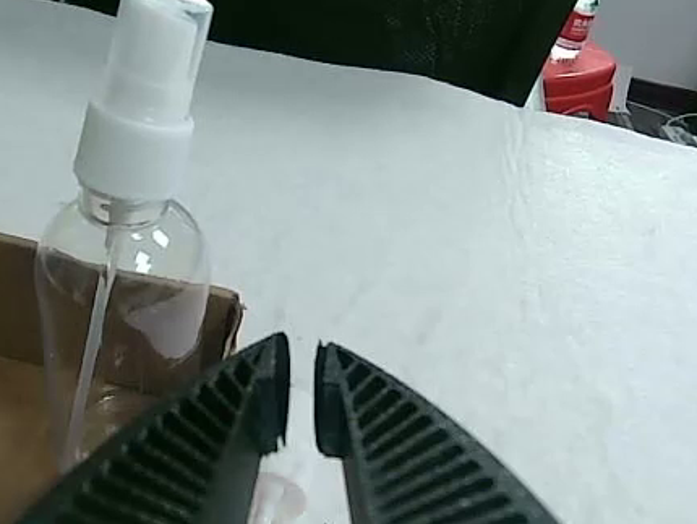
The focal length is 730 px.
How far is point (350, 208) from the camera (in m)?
0.346
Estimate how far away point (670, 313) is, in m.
0.330
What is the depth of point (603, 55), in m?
1.325
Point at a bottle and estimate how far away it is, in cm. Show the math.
Position in the image: (122, 273)
Edge pixels: (51, 224), (197, 225)
Size in the image = √((197 − 51)² + (225 − 224)²) = 146 px
Actual size ≈ 3.2 cm
Depth = focal length × actual size / size in the image = 730 × 3.2 / 146 = 16.0 cm
